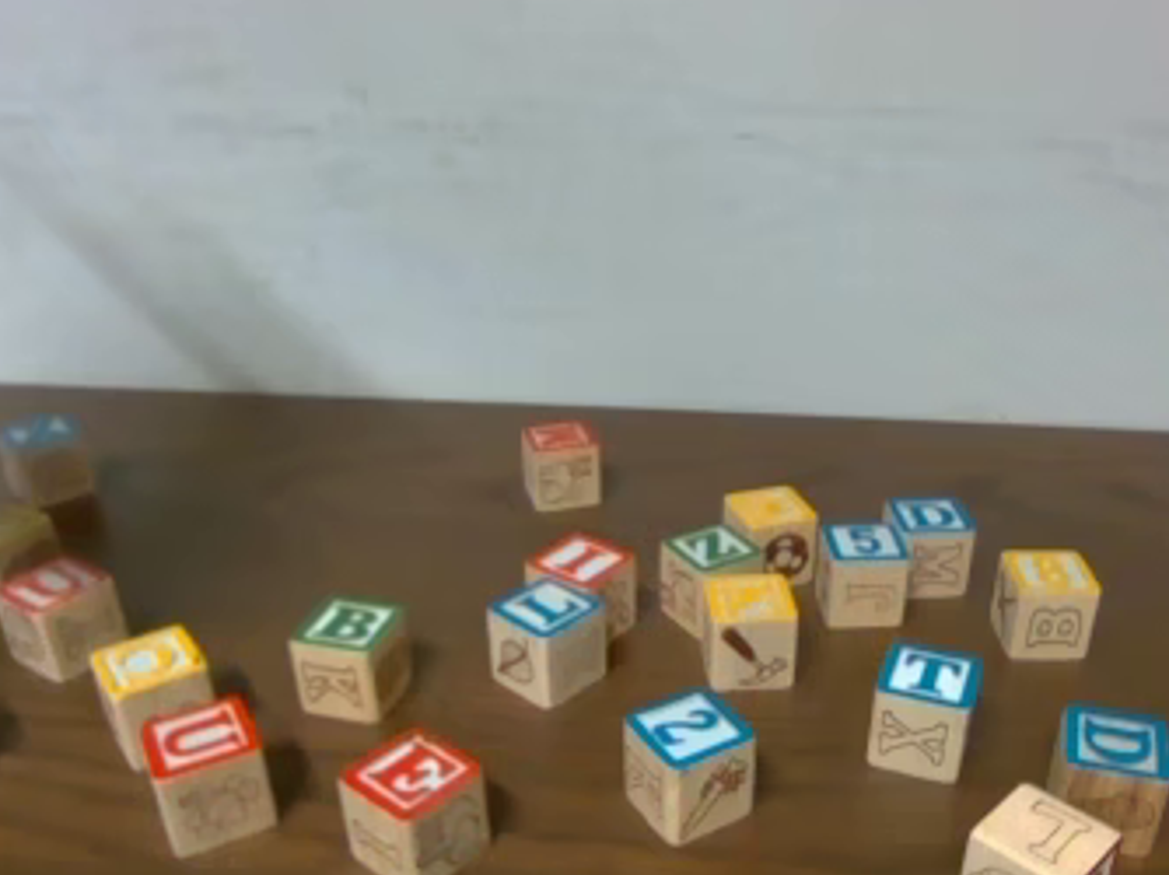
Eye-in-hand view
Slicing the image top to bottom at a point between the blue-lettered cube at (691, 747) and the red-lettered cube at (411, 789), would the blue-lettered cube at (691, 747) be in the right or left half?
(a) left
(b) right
(b) right
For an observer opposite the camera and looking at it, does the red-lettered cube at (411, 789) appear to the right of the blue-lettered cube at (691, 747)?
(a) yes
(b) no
(a) yes
